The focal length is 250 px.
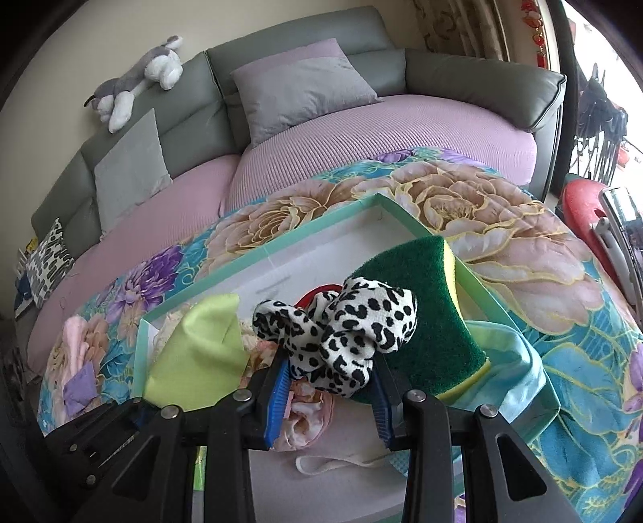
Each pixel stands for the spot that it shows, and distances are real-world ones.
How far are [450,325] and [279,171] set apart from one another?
1.390ft

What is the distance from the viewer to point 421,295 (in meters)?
0.125

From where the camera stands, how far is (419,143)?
37.3 cm

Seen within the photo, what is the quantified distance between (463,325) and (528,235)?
0.456 feet

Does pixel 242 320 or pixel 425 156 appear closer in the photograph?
pixel 242 320

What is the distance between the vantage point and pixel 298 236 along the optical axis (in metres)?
0.229

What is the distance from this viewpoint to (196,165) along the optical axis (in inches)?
29.99

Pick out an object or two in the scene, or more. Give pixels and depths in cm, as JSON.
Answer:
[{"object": "green scouring sponge", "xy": [426, 317], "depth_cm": 11.7}]

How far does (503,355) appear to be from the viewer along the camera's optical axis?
0.092 m

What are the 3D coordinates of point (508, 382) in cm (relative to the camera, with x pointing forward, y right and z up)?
(8.6, 8.5, -4.6)

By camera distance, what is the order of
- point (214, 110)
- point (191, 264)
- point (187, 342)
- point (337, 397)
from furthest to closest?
1. point (214, 110)
2. point (191, 264)
3. point (337, 397)
4. point (187, 342)

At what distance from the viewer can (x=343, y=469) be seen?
0.391 feet

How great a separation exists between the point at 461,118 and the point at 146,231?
78.7 cm

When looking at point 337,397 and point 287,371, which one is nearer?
point 287,371

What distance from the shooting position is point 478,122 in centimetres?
39.8

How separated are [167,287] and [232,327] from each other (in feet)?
0.713

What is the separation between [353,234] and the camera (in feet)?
0.771

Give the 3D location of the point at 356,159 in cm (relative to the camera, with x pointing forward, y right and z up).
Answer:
(37.5, 5.1, 20.8)
